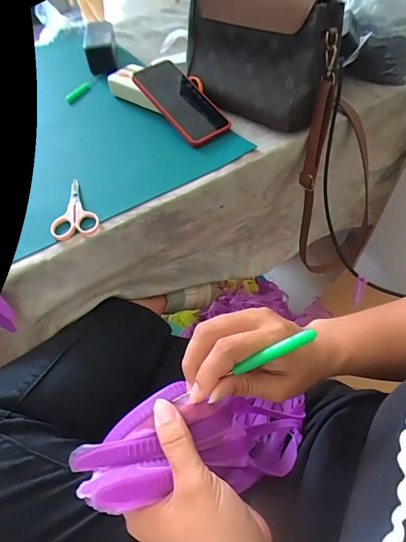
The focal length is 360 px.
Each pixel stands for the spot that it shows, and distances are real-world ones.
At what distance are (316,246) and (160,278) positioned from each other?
28.16 inches

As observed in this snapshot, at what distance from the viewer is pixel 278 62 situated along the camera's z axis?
1.617 ft

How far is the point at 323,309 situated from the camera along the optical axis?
892 mm

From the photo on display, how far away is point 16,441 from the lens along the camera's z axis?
1.019 ft

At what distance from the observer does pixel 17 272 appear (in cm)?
40.9

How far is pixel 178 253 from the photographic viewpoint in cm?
58.1

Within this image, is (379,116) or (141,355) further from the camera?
(379,116)

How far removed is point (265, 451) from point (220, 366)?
0.574ft

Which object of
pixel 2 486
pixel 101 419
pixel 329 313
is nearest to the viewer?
pixel 2 486

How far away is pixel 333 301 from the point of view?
896 millimetres

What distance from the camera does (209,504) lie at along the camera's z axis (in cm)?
21.1

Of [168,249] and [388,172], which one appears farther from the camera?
[388,172]

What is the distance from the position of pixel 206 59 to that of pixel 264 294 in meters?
0.605

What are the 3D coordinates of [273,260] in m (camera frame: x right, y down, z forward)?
(0.148, -0.022, 0.750)

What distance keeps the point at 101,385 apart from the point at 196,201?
0.870ft

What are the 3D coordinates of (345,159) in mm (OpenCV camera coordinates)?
(273, -215, 682)

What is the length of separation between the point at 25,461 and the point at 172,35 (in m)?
0.854

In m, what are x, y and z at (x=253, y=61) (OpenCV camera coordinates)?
(0.073, -0.303, 0.515)

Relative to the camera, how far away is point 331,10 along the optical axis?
0.453 meters

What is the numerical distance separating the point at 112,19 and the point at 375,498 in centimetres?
206.9

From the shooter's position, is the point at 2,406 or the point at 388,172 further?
the point at 388,172

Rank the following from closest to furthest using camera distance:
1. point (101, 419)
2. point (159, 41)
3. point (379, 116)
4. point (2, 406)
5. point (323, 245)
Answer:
point (2, 406)
point (101, 419)
point (379, 116)
point (159, 41)
point (323, 245)

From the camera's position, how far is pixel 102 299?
50.2cm
